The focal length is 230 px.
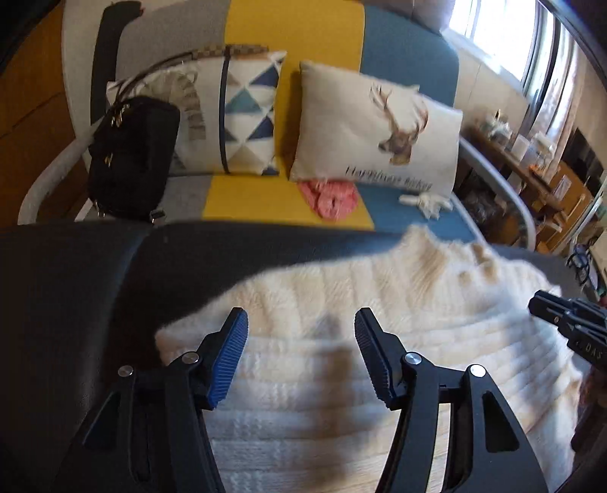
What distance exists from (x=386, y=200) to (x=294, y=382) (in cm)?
57.4

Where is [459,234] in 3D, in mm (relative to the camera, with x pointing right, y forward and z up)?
(451, 550, 54)

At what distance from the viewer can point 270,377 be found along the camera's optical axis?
9.7 cm

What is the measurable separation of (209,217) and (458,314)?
0.46 m

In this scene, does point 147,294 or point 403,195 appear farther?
point 403,195

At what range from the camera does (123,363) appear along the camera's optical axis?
0.353ft

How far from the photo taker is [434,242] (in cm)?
17.1

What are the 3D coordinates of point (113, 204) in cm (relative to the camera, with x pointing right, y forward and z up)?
(-41.9, 39.2, 11.0)

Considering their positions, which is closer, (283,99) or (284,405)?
(284,405)

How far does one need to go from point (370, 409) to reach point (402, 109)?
0.62m

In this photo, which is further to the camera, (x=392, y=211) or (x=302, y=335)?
(x=392, y=211)

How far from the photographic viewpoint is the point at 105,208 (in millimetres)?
398

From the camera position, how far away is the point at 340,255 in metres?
0.18

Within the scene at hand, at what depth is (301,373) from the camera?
101 millimetres

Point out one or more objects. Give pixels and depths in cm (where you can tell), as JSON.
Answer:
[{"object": "sofa", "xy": [398, 212], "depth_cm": 55.5}, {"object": "cream knit sweater", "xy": [342, 379], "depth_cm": 10.2}, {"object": "dark upholstered seat", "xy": [75, 303]}]

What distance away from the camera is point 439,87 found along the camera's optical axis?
1.704 feet

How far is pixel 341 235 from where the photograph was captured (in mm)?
199

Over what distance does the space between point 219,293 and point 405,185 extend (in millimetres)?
599
